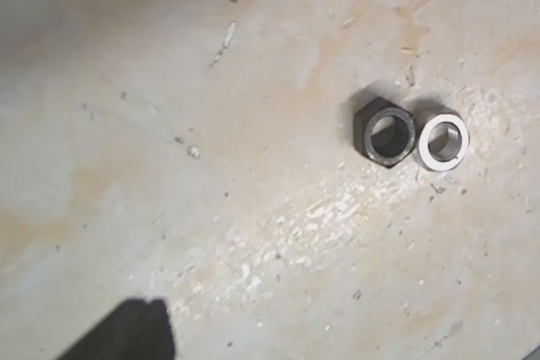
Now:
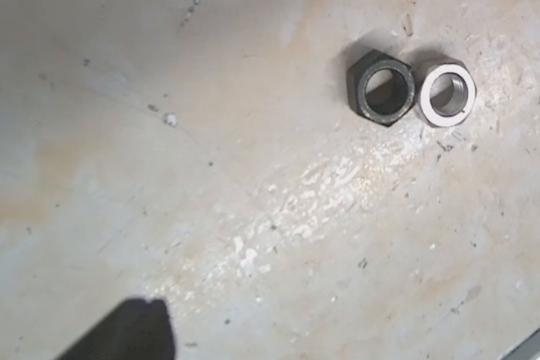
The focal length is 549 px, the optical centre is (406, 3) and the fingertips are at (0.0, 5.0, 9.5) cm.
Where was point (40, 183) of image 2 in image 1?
[71, 204]
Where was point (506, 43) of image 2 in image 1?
[497, 97]
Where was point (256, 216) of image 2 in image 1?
[263, 245]
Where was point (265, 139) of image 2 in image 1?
[276, 173]
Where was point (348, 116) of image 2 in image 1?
[352, 156]
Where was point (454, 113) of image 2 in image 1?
[449, 159]
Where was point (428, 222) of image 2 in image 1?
[418, 259]
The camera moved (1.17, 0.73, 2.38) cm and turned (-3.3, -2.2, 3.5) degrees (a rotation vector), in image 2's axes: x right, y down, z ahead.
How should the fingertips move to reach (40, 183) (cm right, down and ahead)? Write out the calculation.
Match in image 1: (71, 204)
Lens distortion: small
Without the rotation = (71, 204) rotated by (3.3, 2.2, -3.5) degrees = (117, 183)
Parallax in x = 117 − 40 = 77 px
Pixels from centre = 117 − 406 = -289 px
Depth = (focal length × move right − pixels from centre × move ahead) ÷ parallax = (549 × 1.17 − (-289) × 2.38) ÷ 77 = (642.33 − (-687.82)) ÷ 77 = 1330.15 ÷ 77 = 17.3 cm
Right of the camera ≈ -11.6 cm
Down from the camera ≈ 5.3 cm
From the fingertips = (right, down, depth) − fingertips = (-11.6, 5.3, 17.3) − (0.0, 5.0, 9.5) = (-11.6, 0.3, 7.8) cm
Between the fingers? no
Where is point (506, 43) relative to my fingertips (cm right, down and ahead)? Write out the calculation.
Match in image 1: (497, 97)
Lens distortion: small, but non-square pixels can throw off triangulation
Depth ≈ 23.3 cm
Right of the camera = (x − centre x) × depth ÷ focal length = (506 − 406) × 23.3 ÷ 549 = 4.2 cm
Down from the camera = (y − centre y) × depth ÷ focal length = (43 − 3) × 23.3 ÷ 549 = 1.7 cm
From the fingertips = (right, down, depth) − fingertips = (4.2, 1.7, 23.3) − (0.0, 5.0, 9.5) = (4.2, -3.3, 13.8) cm
Between the fingers? no
